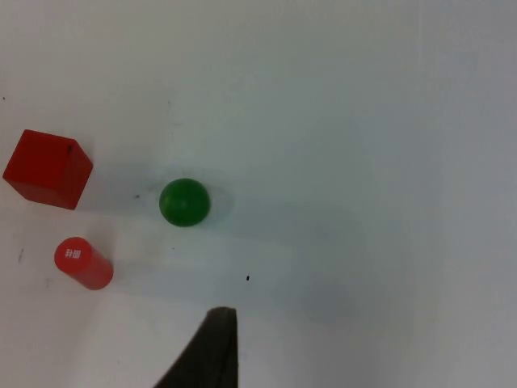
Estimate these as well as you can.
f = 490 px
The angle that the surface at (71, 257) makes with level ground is 3 degrees.
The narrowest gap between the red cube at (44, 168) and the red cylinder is 5.5 cm.
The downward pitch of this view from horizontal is 65 degrees.
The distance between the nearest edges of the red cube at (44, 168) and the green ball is 8.1 cm.
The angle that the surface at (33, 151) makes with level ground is 1 degree.
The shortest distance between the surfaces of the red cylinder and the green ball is 5.9 cm.
